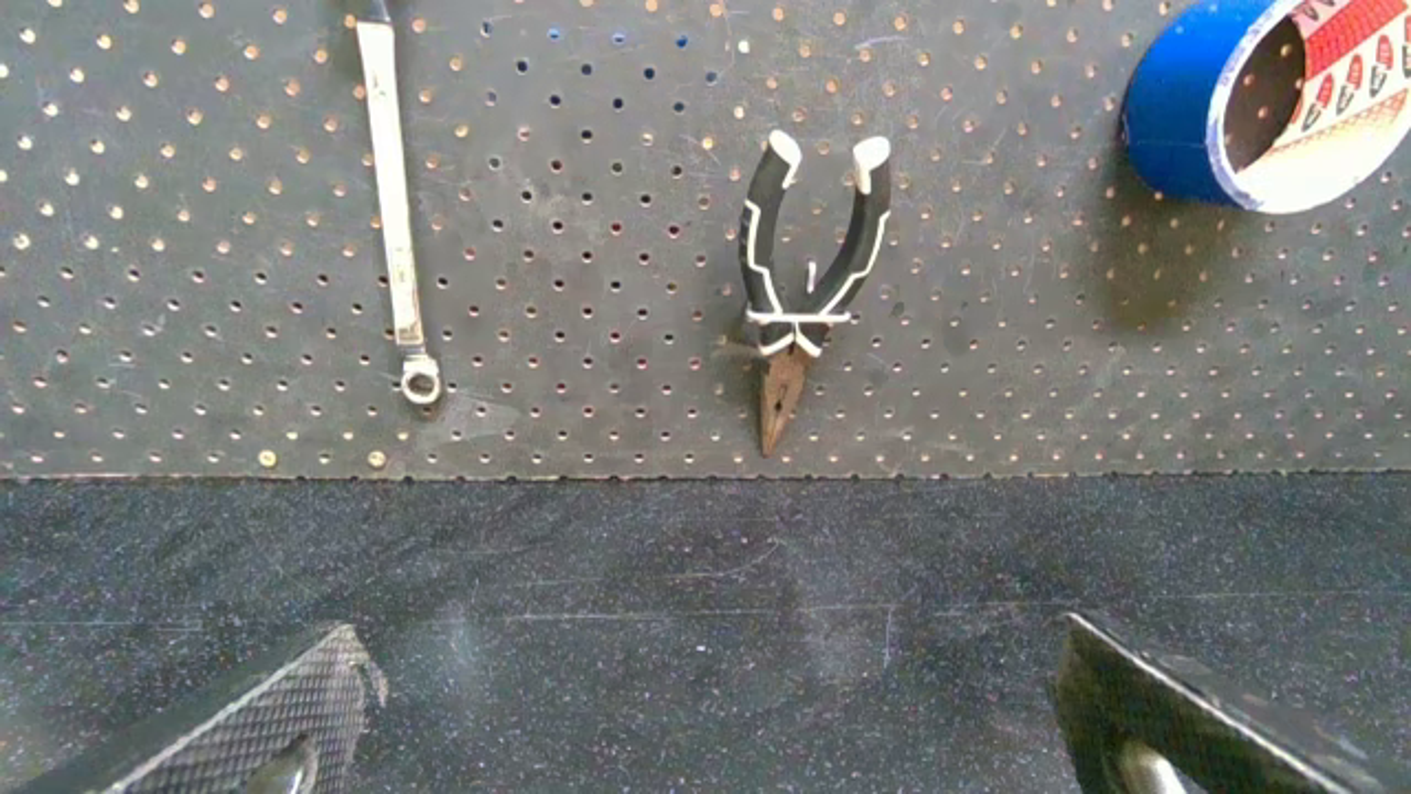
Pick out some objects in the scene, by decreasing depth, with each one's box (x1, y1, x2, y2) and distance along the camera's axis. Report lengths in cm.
1. silver wrench: [357, 0, 443, 406], 34.4 cm
2. black and white pliers: [739, 130, 891, 457], 32.1 cm
3. blue tape roll: [1122, 0, 1411, 214], 29.6 cm

